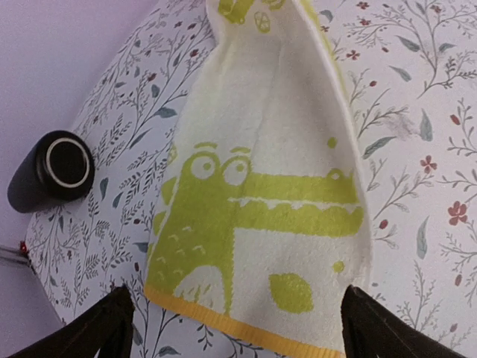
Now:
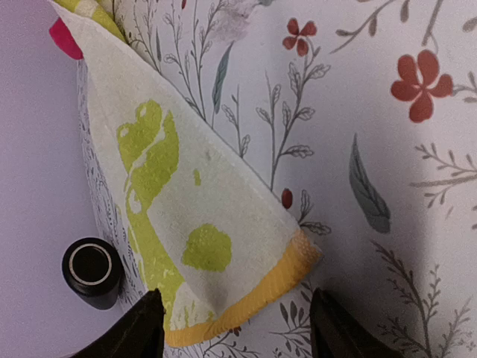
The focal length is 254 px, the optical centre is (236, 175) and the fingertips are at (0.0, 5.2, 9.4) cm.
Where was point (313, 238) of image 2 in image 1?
[386, 251]
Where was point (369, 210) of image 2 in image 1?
[419, 247]
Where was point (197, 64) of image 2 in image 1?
[364, 124]
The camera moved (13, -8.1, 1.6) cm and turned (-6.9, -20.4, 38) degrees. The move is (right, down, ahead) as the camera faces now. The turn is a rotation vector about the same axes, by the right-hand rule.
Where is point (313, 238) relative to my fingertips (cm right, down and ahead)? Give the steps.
Match in image 1: (386, 251)
Lens distortion: too large to triangulate
Depth by eye ≈ 9.2 cm
Right of the camera = (x - centre x) × depth / focal length = (313 - 236) × 9.2 / 254 = 2.8 cm
Down from the camera = (y - centre y) × depth / focal length = (238 - 175) × 9.2 / 254 = 2.3 cm
Offset = (right, down, depth) - fingertips = (2.8, 2.3, 9.2) - (0.0, 5.2, 9.4) = (2.8, -2.9, -0.2) cm
Between the fingers? no
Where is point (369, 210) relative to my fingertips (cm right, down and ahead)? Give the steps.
Match in image 1: (419, 247)
Lens distortion: too large to triangulate
Depth by eye ≈ 7.4 cm
Right of the camera ≈ 4.3 cm
Down from the camera ≈ 1.1 cm
Offset = (right, down, depth) - fingertips = (4.3, 1.1, 7.4) - (0.0, 5.2, 9.4) = (4.3, -4.1, -2.0) cm
Between the fingers? no
